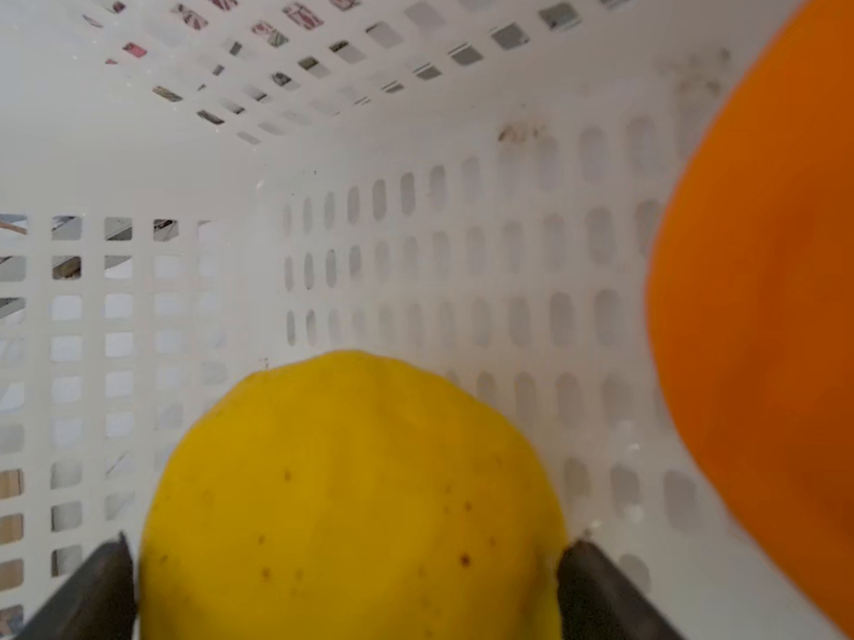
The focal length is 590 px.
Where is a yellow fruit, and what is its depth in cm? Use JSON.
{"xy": [349, 563], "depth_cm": 7.8}
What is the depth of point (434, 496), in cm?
8.4
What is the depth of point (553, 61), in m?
0.121
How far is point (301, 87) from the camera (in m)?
0.147
